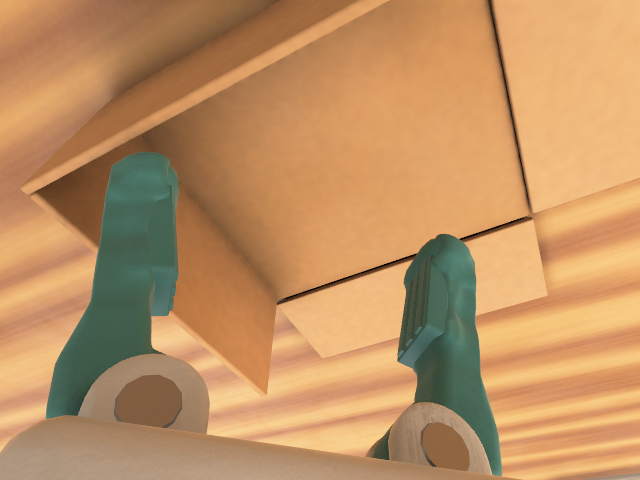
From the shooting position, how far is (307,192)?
0.598 feet

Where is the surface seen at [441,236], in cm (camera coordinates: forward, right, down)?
(12.0, 3.6, -0.1)

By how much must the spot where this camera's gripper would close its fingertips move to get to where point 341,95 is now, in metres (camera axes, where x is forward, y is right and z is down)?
(0.031, 0.013, -0.050)

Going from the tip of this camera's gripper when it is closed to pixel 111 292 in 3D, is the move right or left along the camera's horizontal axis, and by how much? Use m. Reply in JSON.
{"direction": "left", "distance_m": 0.034}

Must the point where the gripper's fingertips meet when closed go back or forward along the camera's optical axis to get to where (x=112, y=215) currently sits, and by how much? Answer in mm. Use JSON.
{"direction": "back", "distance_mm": 33}

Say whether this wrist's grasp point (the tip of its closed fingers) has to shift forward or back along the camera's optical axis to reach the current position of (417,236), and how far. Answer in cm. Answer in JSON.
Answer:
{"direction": "forward", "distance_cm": 7.6}

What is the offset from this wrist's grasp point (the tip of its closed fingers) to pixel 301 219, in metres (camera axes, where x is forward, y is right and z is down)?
(0.069, -0.004, -0.005)

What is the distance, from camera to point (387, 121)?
16.0 cm

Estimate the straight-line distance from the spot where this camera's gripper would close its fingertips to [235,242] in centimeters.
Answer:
8.7

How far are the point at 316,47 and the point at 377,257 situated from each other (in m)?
0.106

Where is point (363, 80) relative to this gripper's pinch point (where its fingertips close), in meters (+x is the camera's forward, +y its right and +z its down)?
(0.027, 0.021, -0.054)

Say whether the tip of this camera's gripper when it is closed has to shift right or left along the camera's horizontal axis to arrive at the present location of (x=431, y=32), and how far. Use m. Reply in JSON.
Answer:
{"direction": "right", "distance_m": 0.044}

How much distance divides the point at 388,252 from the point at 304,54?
0.104 meters

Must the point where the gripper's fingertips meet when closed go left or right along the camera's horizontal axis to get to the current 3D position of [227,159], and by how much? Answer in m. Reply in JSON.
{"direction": "left", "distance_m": 0.034}

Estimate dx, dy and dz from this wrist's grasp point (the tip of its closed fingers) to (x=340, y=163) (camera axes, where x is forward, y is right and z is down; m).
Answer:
(0.050, 0.014, -0.028)

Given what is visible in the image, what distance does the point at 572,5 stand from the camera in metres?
0.132

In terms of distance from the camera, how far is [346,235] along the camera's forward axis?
0.199 metres

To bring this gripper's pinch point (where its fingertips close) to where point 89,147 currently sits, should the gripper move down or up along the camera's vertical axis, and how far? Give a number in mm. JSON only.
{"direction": "up", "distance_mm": 19}

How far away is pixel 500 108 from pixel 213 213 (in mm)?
131

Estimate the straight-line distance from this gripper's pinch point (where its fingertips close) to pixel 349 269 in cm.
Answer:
9.6
